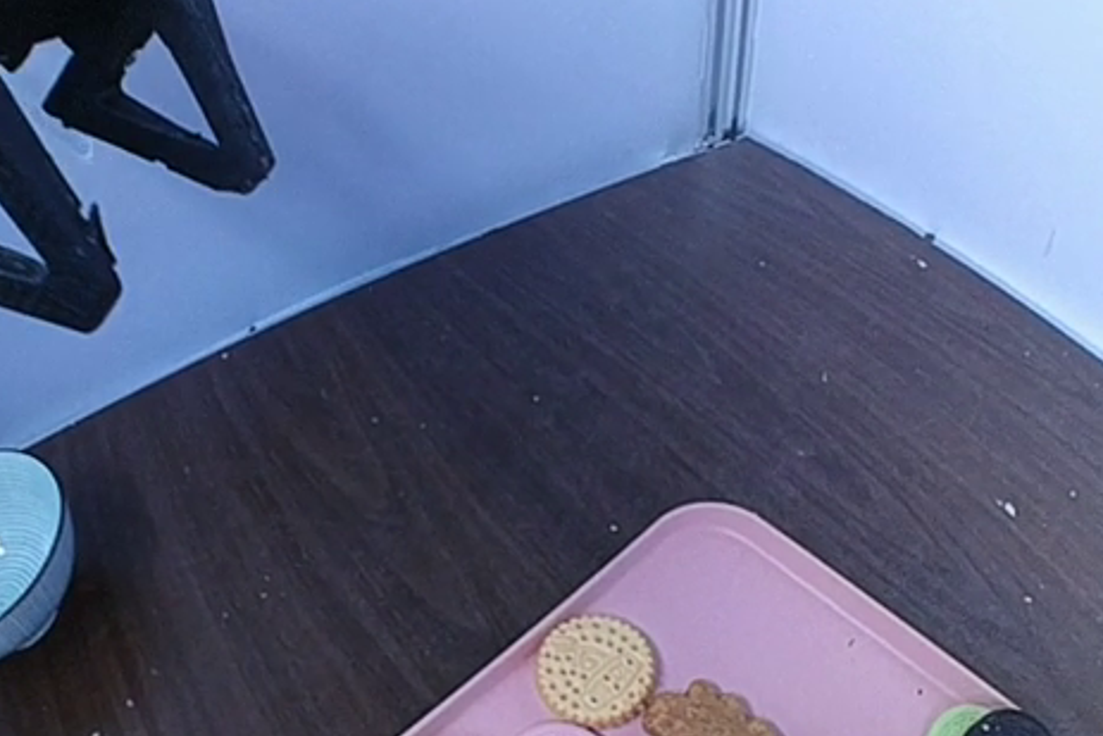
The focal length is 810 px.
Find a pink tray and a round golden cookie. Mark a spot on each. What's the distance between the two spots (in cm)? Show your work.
Pink tray: pixel (739, 608), depth ≈ 33.2 cm
Round golden cookie: pixel (596, 668), depth ≈ 30.9 cm
Gap across the image ≈ 6.7 cm
Depth gap = 33.2 - 30.9 = 2.3 cm
Distance = √(gap across the image² + depth gap²) = √(6.7² + 2.3²) = 7.1 cm
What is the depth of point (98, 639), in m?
0.340
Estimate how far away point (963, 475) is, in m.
0.375
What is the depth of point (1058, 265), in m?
0.461
